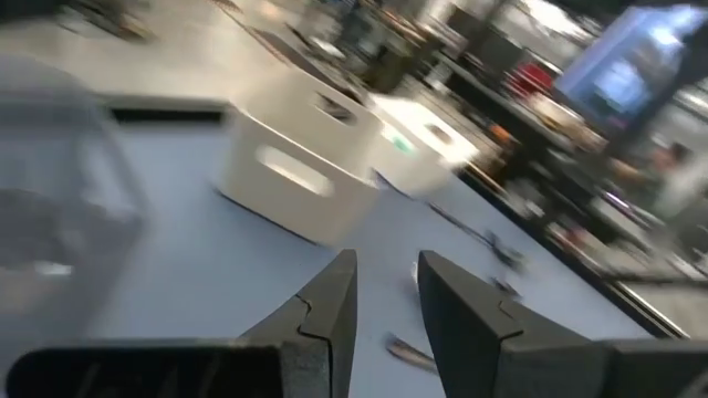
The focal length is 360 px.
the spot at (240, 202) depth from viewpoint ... 317 mm
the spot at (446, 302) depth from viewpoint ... 81 mm
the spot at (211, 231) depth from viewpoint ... 278 mm
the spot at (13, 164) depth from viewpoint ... 233 mm
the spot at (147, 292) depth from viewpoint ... 214 mm
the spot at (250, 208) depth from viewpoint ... 318 mm
